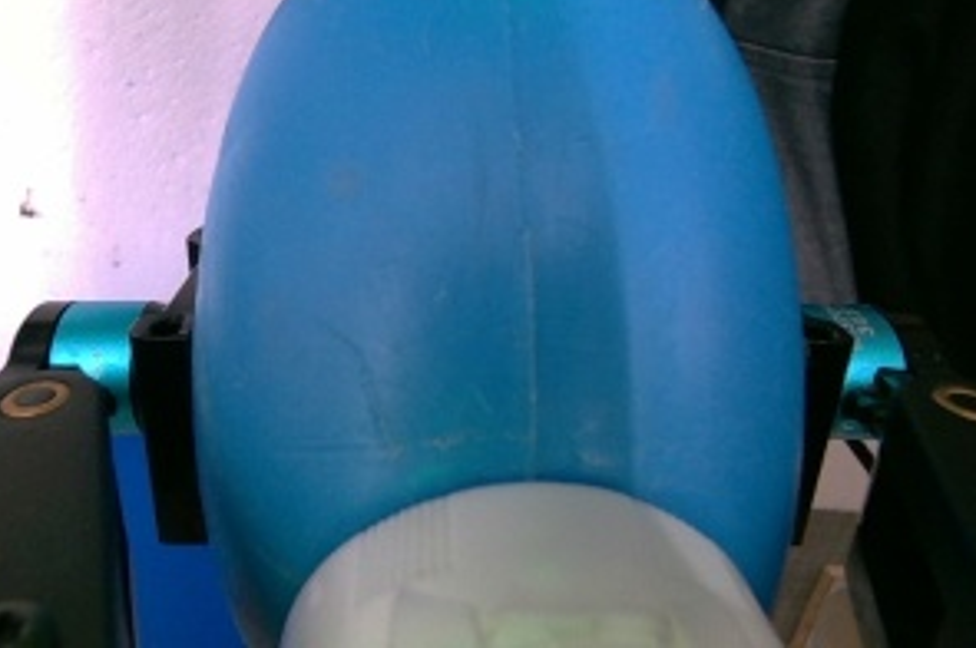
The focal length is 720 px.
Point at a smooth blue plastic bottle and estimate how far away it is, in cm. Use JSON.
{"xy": [497, 292], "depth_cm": 6.5}
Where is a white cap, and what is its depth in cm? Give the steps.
Location: (524, 563)
Edge pixels: (322, 565), (729, 565)
Apparent size = 729 − 322 = 407 px
Actual size ≈ 3.2 cm
Distance = focal length × actual size ÷ apparent size = 720 × 3.2 ÷ 407 = 5.7 cm
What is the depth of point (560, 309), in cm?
6.4
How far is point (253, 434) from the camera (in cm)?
6.7
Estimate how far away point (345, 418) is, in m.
0.064
